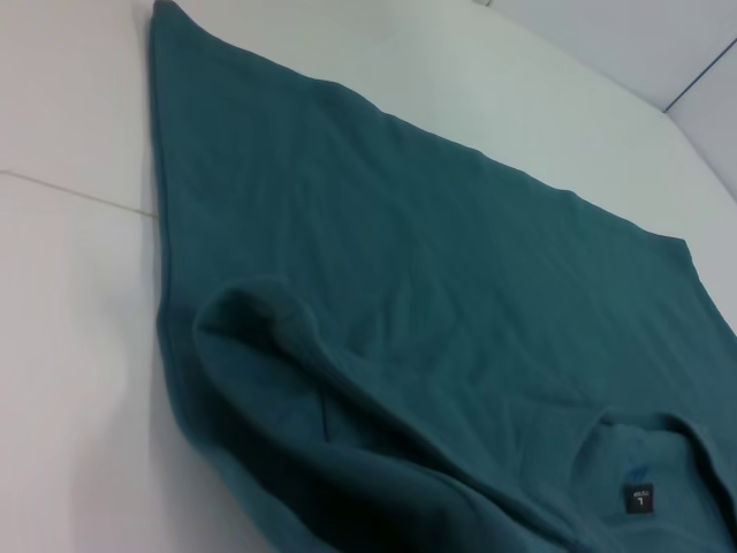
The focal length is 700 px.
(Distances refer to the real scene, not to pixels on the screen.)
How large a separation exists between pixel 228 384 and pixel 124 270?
0.210 ft

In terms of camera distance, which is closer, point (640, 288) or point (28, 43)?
point (28, 43)

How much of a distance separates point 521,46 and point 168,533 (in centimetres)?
76.4

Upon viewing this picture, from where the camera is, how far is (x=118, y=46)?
38.2cm

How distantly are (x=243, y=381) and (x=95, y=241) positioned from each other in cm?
8.3

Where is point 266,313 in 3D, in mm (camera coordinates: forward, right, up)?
(295, -40, -14)

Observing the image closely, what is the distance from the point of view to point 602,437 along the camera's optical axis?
39.1 centimetres

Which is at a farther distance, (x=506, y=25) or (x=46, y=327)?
(x=506, y=25)

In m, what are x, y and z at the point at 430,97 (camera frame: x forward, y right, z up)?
(0.588, 0.058, 0.154)

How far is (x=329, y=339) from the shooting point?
319 millimetres

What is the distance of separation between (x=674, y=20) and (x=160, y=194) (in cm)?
85.8

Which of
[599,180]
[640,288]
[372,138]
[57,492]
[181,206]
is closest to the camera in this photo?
[57,492]

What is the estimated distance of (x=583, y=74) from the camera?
93.1cm

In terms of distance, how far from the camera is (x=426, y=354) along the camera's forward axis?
35.3 centimetres

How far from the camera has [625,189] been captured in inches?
28.36

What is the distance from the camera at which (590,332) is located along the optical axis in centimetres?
46.8

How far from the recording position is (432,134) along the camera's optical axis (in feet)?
1.759
